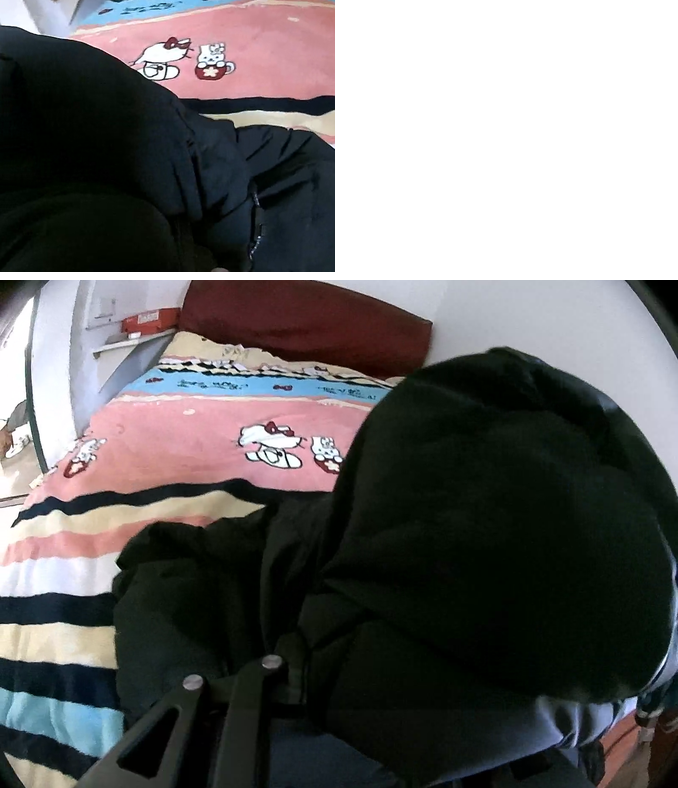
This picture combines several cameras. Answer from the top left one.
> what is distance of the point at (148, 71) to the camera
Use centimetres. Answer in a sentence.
In camera coordinates, the point at (148, 71) has a depth of 57.7 centimetres.
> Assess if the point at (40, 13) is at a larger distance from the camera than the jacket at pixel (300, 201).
Yes.
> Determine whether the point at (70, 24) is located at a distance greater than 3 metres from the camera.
No.
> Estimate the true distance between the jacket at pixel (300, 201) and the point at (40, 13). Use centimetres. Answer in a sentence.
The real-world distance between the jacket at pixel (300, 201) and the point at (40, 13) is approximately 144.4 centimetres.
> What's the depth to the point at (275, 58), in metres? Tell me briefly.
The point at (275, 58) is at a depth of 0.508 metres.
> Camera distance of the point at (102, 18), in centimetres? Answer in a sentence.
Along the camera's viewing axis, the point at (102, 18) is 103.8 centimetres out.
